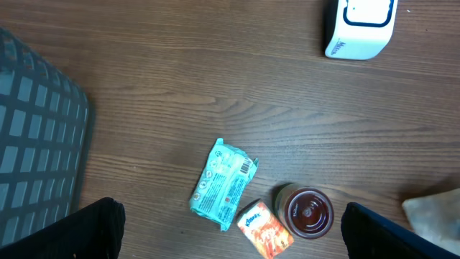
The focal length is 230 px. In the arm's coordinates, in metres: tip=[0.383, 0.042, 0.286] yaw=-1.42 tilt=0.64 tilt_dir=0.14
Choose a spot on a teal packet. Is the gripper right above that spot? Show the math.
Teal packet: at (228, 171)
Where the gripper would land: (228, 184)
Gap right in the image ≈ 0.001 m
Gap up in the image ≈ 0.019 m
Image right, in the arm's axes = (cos(yaw), sin(yaw)) = (cos(-1.42), sin(-1.42)) = (0.150, -0.989)
Image up, in the arm's axes = (-sin(yaw), cos(yaw)) = (0.989, 0.150)
Move = gap right × image right + gap up × image up = 0.001 × (0.150, -0.989) + 0.019 × (0.989, 0.150) = (0.019, 0.002) m
Target = tip + move = (0.383, 0.042) + (0.019, 0.002) = (0.402, 0.044) m
Length of the move = √(0.019² + 0.002²) = 0.019 m
Lined up (within 0.02 m)? 0.019 < 0.02, so yes
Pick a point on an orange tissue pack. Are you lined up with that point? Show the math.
Orange tissue pack: at (270, 237)
Where the gripper would land: (228, 184)
Gap right in the image ≈ 0.063 m
Gap up in the image ≈ -0.077 m
Image right, in the arm's axes = (cos(yaw), sin(yaw)) = (cos(-1.42), sin(-1.42)) = (0.150, -0.989)
Image up, in the arm's axes = (-sin(yaw), cos(yaw)) = (0.989, 0.150)
Move = gap right × image right + gap up × image up = 0.063 × (0.150, -0.989) + (-0.077) × (0.989, 0.150) = (-0.067, -0.074) m
Target = tip + move = (0.383, 0.042) + (-0.067, -0.074) = (0.316, -0.032) m
Length of the move = √((-0.067)² + (-0.074)²) = 0.100 m
Lined up (within 0.02 m)? 0.100 ≥ 0.02, so no
